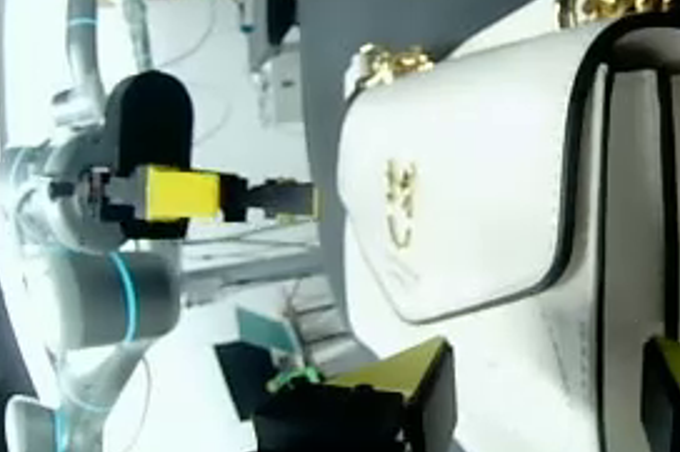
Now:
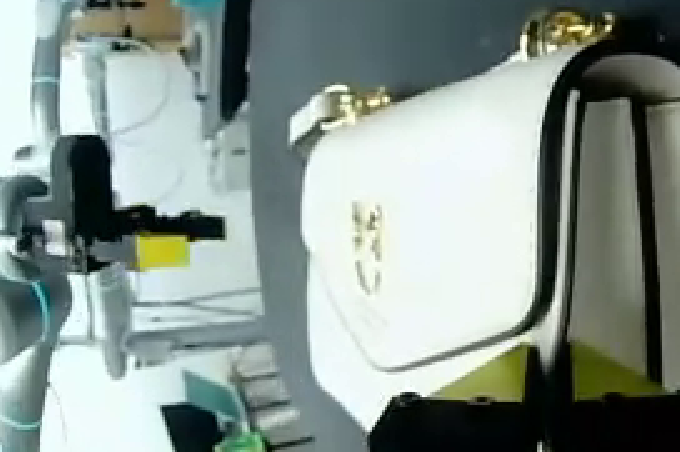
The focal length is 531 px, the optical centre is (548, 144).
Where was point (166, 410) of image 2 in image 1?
[219, 349]
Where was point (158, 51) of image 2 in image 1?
out of view
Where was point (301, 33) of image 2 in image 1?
out of view
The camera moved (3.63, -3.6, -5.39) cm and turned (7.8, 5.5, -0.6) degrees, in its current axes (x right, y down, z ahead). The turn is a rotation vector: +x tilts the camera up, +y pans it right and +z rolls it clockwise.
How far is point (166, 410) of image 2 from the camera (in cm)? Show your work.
Match in image 1: (219, 349)
Lens distortion: too large to triangulate
Depth ≈ 211.2 cm
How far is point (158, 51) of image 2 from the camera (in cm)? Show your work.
Match in image 1: out of view, so can't triangulate
Depth ≈ 239.6 cm
